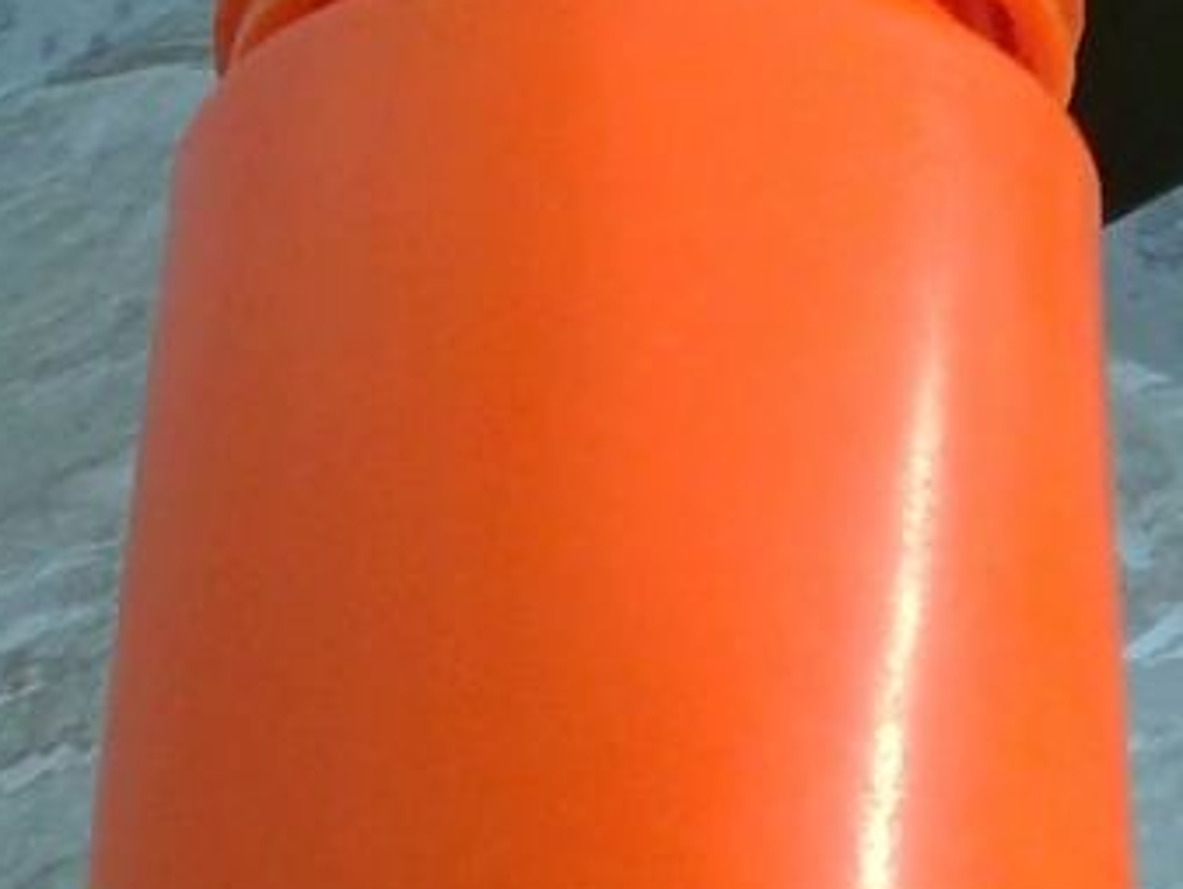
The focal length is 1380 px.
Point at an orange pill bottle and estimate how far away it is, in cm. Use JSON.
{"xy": [610, 687], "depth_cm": 5.2}
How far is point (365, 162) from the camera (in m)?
0.060
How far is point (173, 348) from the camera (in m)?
0.067
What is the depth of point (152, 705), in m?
0.061
